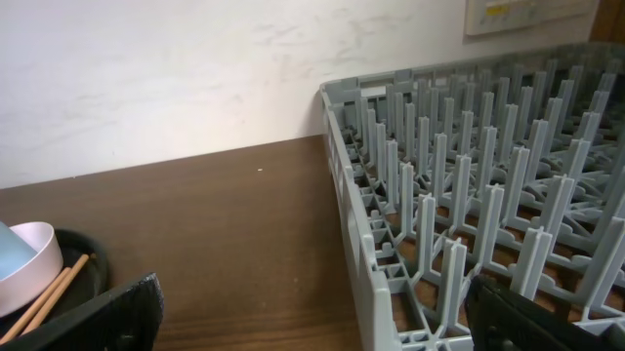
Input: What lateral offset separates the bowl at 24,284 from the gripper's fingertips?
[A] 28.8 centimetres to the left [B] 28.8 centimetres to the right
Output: A
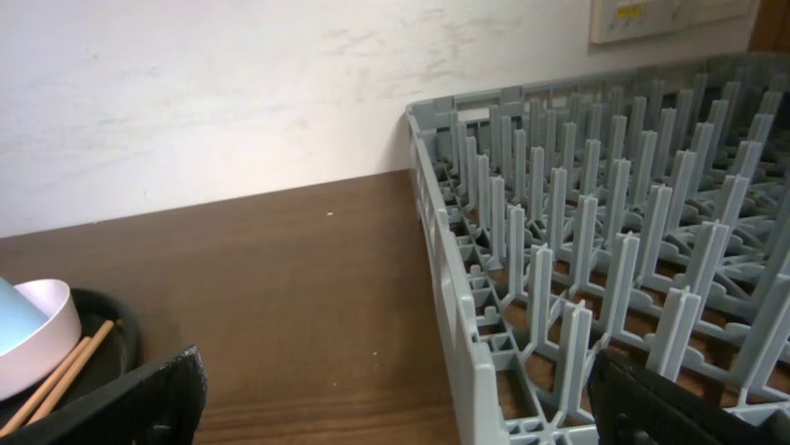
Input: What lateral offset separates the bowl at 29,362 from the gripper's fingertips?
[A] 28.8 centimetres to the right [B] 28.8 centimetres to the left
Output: B
